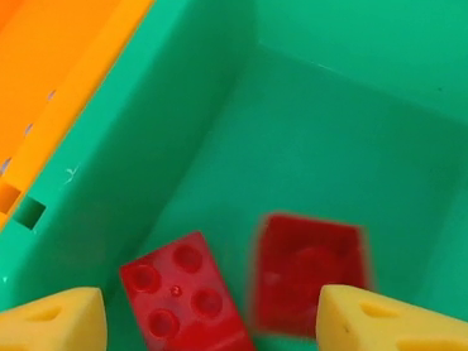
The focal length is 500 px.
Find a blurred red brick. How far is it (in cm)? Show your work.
Location: (309, 272)
Endpoints: (303, 336), (316, 219)
Apparent size = sqrt((316 - 303)**2 + (336 - 219)**2) = 118 px
Physical size ~ 3.9 cm
Depth = focal length * physical size / apparent size = 500 * 3.9 / 118 = 16.5 cm
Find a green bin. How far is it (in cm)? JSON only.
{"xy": [410, 10], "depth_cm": 16.0}
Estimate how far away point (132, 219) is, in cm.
17.2
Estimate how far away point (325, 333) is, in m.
0.087
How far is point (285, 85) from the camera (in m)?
0.213
